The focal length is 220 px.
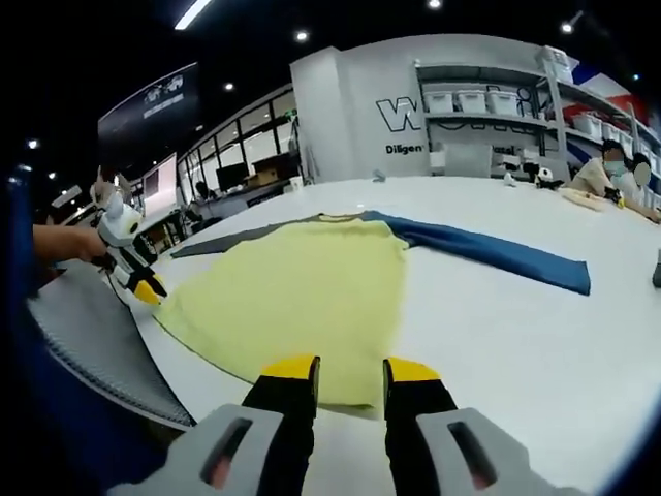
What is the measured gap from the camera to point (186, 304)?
0.874 ft

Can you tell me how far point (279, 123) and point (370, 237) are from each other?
4.173 m

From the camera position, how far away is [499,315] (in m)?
0.163

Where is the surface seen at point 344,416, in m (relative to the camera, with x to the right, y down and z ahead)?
(0.000, 0.102, 0.115)

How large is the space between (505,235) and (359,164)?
2.733 metres

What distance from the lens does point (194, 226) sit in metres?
2.524

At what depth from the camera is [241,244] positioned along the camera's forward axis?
0.446 metres

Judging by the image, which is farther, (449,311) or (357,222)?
(357,222)

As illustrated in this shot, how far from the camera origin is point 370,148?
8.626 feet

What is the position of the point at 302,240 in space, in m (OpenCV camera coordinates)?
(-0.080, -0.037, 0.416)

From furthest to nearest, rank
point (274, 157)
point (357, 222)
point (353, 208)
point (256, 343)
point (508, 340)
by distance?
1. point (274, 157)
2. point (353, 208)
3. point (357, 222)
4. point (256, 343)
5. point (508, 340)

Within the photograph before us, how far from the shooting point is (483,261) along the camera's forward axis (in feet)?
0.809

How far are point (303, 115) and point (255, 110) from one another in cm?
192.0

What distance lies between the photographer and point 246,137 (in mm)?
3858

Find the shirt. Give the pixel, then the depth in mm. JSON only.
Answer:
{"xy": [300, 289], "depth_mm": 260}

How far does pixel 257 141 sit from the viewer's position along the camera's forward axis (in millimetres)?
3799

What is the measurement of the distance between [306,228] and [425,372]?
41.7 cm

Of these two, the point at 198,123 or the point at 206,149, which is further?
the point at 206,149
